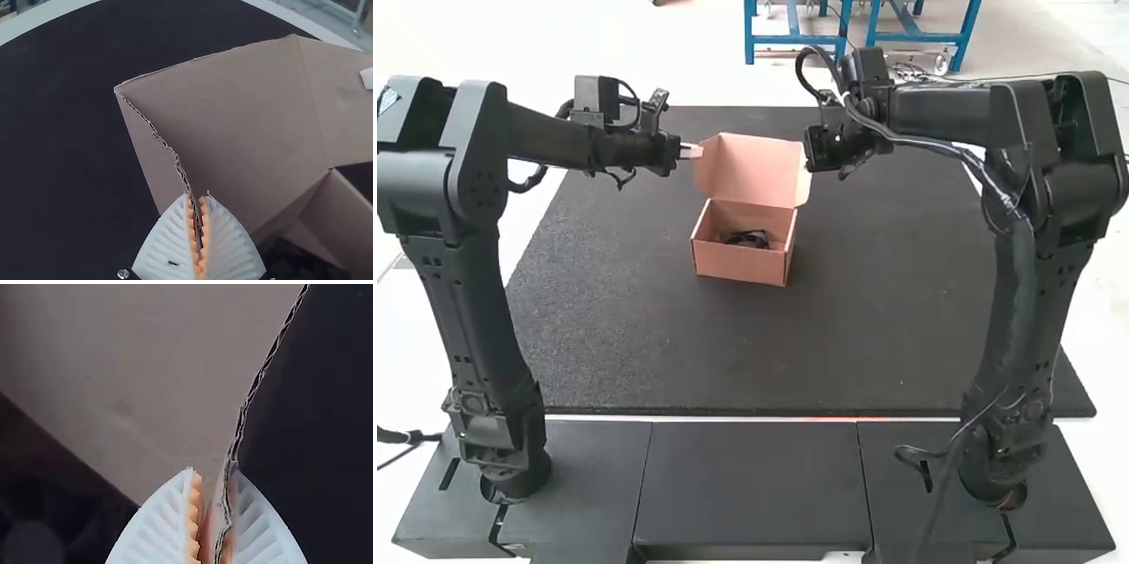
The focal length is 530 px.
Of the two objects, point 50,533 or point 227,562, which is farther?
point 50,533

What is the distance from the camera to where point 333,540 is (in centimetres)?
28.1

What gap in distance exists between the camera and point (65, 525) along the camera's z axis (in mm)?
303

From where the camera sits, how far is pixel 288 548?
0.392 ft

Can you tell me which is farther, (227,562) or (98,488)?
(98,488)

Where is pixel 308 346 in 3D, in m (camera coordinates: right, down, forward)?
(0.076, -0.048, 0.319)

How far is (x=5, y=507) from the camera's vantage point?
31.5 centimetres

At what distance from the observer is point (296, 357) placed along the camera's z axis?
31.8 centimetres

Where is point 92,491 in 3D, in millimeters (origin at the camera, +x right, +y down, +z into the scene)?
(-56, 41, 308)

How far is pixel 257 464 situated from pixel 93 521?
0.101 m

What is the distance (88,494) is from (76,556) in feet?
0.126

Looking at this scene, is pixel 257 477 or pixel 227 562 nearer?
pixel 227 562

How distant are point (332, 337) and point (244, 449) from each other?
0.296 feet

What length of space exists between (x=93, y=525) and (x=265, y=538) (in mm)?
194

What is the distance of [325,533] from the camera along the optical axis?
283 millimetres

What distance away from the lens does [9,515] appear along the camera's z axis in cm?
31.3

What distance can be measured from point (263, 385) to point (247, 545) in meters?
0.205

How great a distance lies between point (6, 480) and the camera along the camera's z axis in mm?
321

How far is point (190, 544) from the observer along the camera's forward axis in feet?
0.419

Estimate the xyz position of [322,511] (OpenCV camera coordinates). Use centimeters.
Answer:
(7.7, 5.0, 28.7)

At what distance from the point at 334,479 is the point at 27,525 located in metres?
0.186
